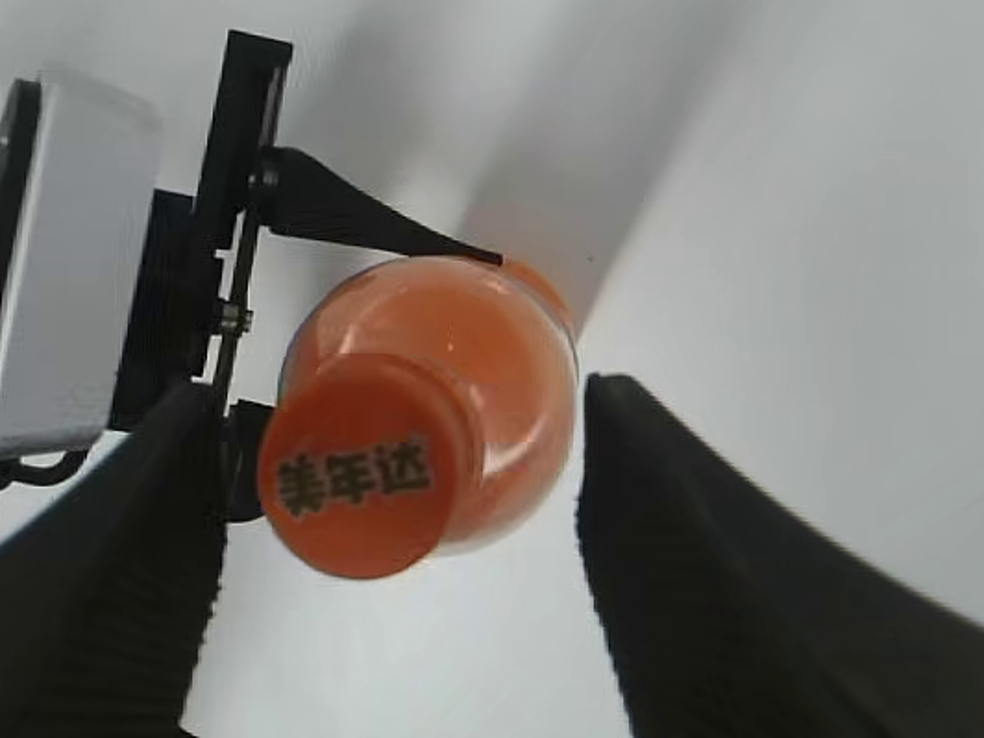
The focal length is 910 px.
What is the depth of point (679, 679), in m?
0.08
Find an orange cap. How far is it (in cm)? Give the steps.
Location: (365, 461)
Edges: (315, 567), (412, 361)
Apparent span = √((412 - 315)² + (567 - 361)²) = 228 px
True span ≈ 3.1 cm
Depth = focal length · true span / apparent span = 910 · 3.1 / 228 = 12.4 cm
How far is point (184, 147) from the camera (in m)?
0.39
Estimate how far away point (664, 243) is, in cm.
34.9
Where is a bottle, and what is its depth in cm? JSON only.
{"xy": [418, 433], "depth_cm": 12.3}
